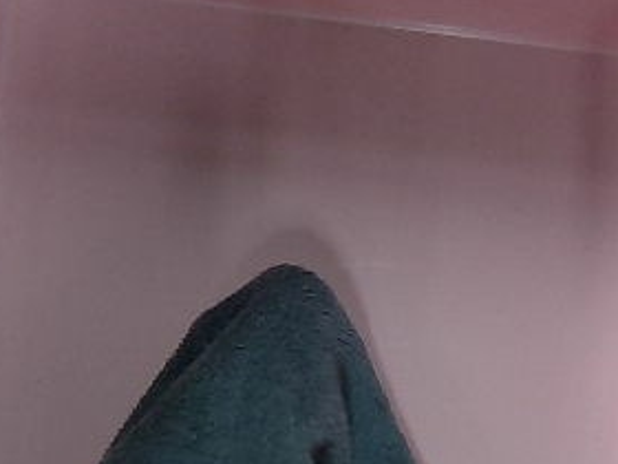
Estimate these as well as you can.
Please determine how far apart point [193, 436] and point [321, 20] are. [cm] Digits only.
13.4

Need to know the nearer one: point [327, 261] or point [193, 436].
point [193, 436]

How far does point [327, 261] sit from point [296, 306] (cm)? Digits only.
2.9

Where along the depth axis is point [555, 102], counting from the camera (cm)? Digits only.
31.9

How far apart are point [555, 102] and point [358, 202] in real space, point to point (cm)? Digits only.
6.8

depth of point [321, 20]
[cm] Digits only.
32.4

